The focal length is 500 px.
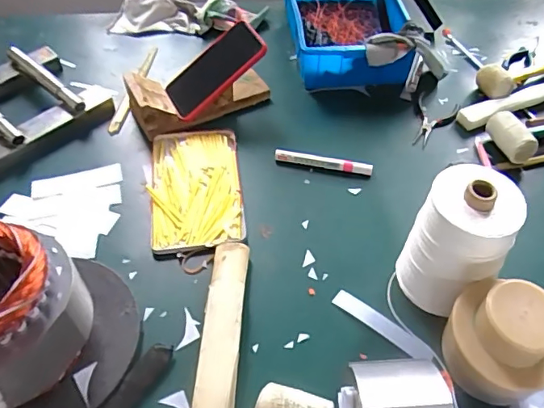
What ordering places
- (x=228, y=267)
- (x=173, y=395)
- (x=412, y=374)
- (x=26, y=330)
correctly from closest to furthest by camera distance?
1. (x=412, y=374)
2. (x=26, y=330)
3. (x=173, y=395)
4. (x=228, y=267)

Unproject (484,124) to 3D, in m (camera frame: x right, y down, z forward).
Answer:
(0.338, -0.127, 0.759)

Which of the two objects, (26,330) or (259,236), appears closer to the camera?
(26,330)

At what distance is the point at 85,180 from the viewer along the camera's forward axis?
2.246 ft

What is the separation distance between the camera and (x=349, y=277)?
2.000 ft

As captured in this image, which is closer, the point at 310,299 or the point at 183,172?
the point at 310,299

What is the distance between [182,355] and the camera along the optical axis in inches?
22.00

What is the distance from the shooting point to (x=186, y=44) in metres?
0.881

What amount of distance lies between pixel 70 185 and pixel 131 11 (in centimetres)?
37.7

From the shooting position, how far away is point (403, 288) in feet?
1.902

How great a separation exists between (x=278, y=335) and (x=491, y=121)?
1.453 feet

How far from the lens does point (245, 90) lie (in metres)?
0.781

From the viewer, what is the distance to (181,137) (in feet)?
2.408

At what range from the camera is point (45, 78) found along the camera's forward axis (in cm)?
74.8

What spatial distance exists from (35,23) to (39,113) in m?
0.263

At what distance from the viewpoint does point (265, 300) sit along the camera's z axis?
603 millimetres

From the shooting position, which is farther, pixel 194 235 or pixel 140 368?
pixel 194 235

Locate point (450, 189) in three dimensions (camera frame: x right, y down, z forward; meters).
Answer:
(0.182, -0.015, 0.493)

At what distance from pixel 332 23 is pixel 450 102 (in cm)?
25.5

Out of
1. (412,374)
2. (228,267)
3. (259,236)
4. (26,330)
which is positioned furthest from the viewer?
(259,236)

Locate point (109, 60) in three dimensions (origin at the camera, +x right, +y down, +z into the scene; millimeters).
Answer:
(-263, -236, 839)

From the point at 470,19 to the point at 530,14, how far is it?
0.423 feet

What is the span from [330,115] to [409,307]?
33.3 centimetres
